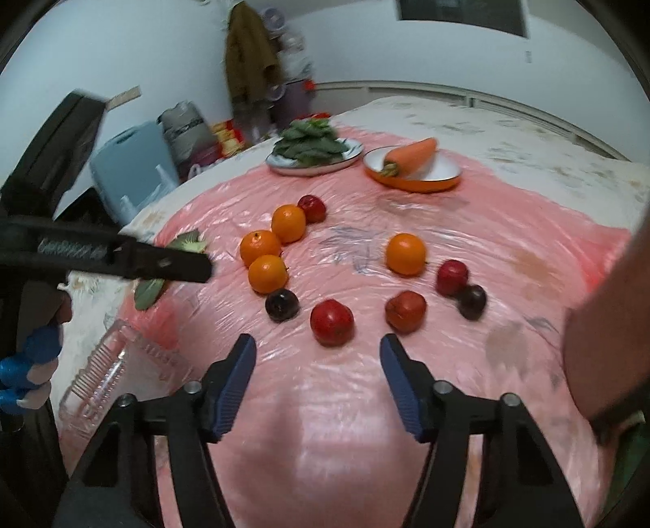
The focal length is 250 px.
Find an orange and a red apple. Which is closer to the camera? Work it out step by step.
Orange: at (405, 250), depth ≈ 21.7 cm
Red apple: at (332, 319), depth ≈ 17.5 cm
Depths: 17.5 < 21.7
Closer: red apple
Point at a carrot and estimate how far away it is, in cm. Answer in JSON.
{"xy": [402, 162], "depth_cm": 32.6}
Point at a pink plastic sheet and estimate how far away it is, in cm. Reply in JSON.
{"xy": [317, 450], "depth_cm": 12.5}
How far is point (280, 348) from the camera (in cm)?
18.6
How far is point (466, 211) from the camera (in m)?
0.281
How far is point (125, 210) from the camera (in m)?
0.949
